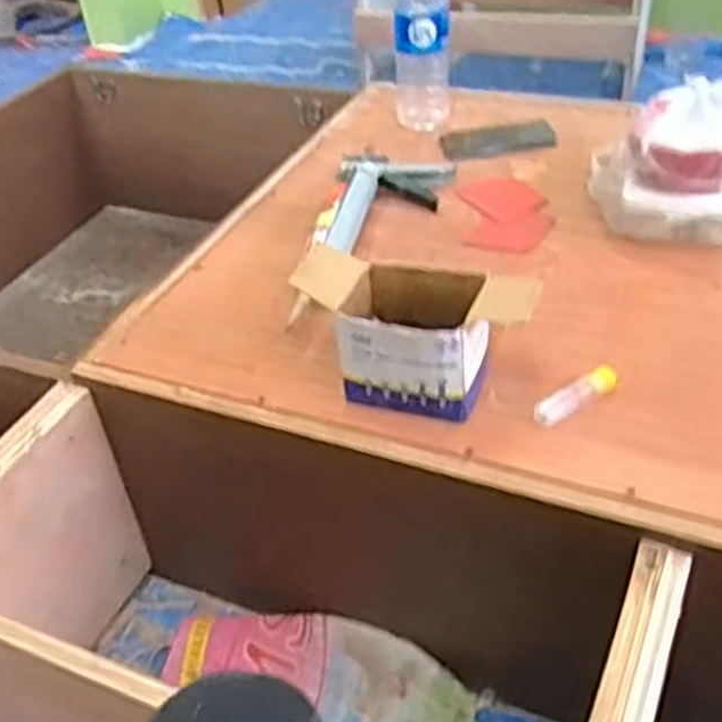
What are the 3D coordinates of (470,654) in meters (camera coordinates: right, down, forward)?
(0.120, 0.320, 0.980)

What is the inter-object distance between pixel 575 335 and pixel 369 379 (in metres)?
0.23

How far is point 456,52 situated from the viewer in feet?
7.62

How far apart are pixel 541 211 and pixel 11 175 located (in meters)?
0.97

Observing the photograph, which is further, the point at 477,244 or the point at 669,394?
the point at 477,244

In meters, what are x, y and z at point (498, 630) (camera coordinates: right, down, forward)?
(0.148, 0.291, 0.971)

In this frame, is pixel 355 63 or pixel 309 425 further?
pixel 355 63

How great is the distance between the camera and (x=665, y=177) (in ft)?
3.23

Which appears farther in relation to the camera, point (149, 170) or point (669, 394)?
point (149, 170)

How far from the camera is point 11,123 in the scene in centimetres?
153.5

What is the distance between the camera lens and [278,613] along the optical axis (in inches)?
39.73

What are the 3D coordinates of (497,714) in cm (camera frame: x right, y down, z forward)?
(14.7, 38.2, 97.1)

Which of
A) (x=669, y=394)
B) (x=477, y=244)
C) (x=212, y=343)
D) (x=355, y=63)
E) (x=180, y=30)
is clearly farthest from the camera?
(x=180, y=30)

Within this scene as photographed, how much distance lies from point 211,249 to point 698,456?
622 millimetres

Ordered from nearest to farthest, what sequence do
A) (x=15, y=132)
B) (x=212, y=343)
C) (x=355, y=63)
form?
(x=212, y=343) < (x=15, y=132) < (x=355, y=63)

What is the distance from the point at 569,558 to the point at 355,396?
0.29 meters

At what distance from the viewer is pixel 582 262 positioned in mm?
1017

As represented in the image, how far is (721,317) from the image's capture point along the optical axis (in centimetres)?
90.1

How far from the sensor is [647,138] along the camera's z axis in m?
0.97

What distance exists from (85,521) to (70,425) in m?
0.13

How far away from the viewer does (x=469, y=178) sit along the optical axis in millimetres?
1175

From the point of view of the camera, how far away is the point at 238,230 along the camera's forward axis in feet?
3.73

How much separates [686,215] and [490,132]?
0.37m
